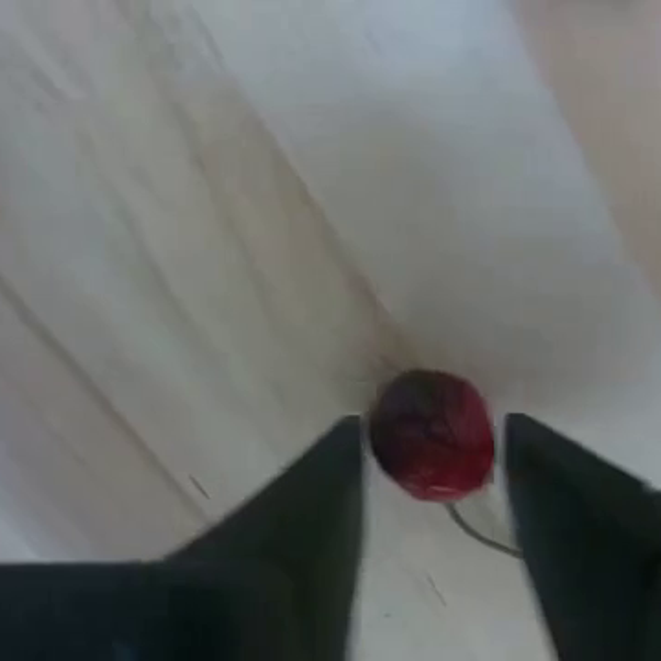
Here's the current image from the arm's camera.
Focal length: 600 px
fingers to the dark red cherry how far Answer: ~0.010 m
